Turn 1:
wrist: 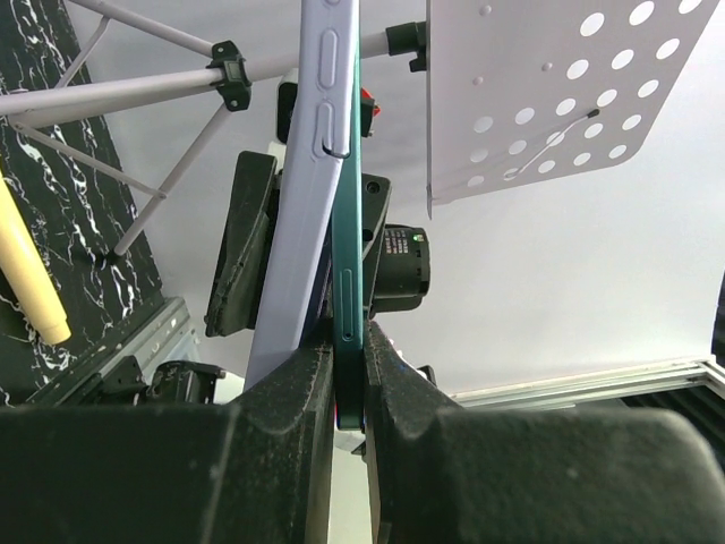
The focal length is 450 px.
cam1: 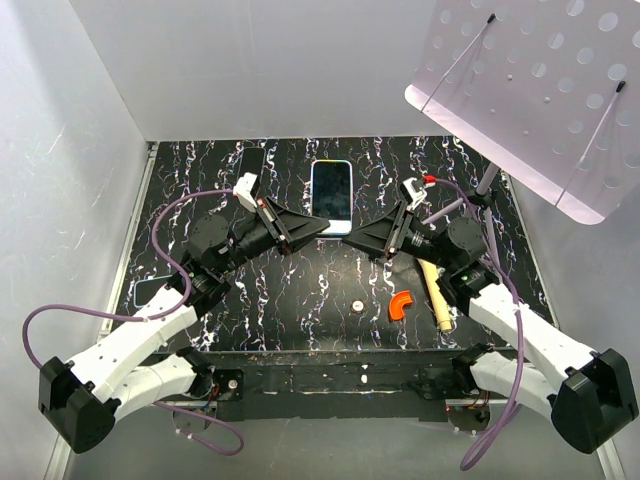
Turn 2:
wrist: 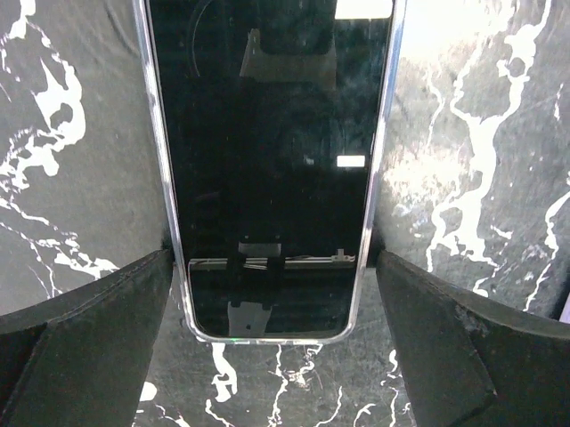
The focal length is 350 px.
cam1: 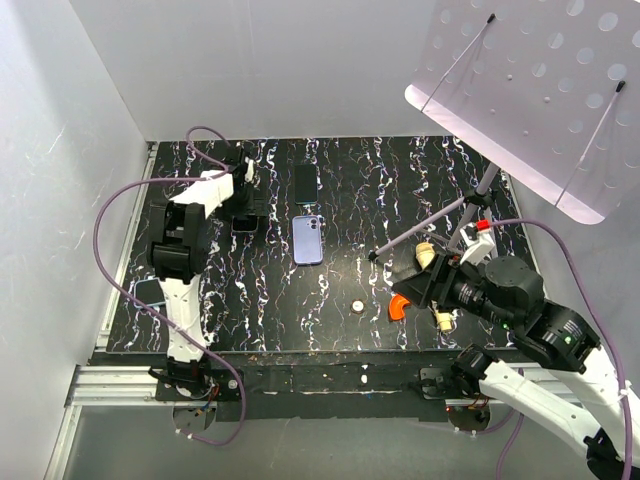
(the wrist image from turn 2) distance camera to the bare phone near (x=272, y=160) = 0.12 meters
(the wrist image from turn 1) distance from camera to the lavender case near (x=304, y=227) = 0.11 meters
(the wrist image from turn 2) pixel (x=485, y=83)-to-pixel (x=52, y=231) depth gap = 0.03 meters
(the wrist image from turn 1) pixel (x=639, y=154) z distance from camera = 0.68 meters
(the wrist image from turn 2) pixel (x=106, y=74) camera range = 0.11 meters
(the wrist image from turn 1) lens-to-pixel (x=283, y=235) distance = 0.11 meters
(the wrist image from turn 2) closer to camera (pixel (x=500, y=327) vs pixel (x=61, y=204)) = pixel (x=500, y=327)
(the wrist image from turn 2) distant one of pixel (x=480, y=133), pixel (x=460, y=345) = pixel (x=480, y=133)
